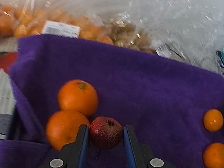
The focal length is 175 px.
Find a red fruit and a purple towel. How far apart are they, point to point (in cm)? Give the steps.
Red fruit: pixel (106, 136), depth ≈ 11.0 cm
Purple towel: pixel (136, 81), depth ≈ 25.2 cm
Gap across the image ≈ 5.9 cm
Depth gap = 25.2 - 11.0 = 14.2 cm
Total distance = sqrt(gap across the image^2 + depth gap^2) = sqrt(5.9^2 + 14.2^2) = 15.4 cm
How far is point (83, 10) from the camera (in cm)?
27.4
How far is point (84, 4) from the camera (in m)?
0.272
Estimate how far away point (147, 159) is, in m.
0.082
